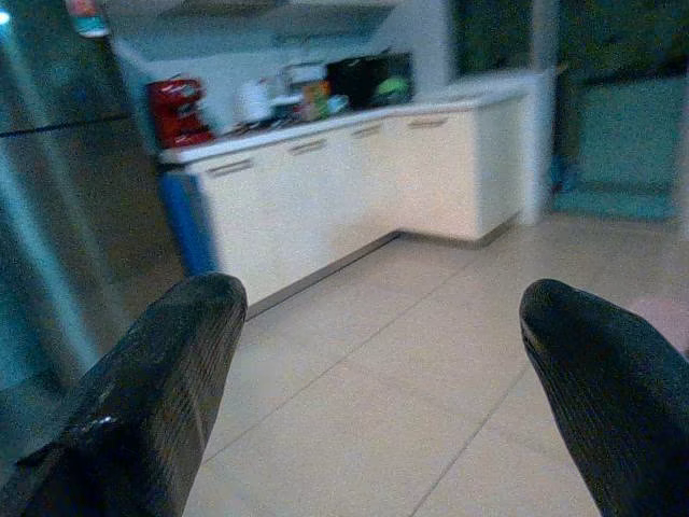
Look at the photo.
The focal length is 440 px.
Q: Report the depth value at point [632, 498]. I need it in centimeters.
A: About 6.6 centimeters
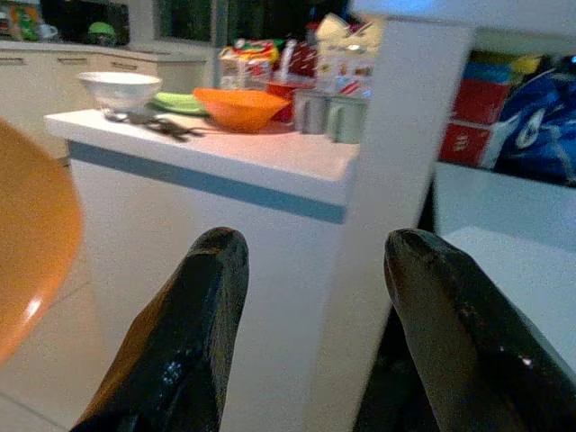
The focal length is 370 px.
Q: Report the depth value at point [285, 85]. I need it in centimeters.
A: About 78.7 centimeters
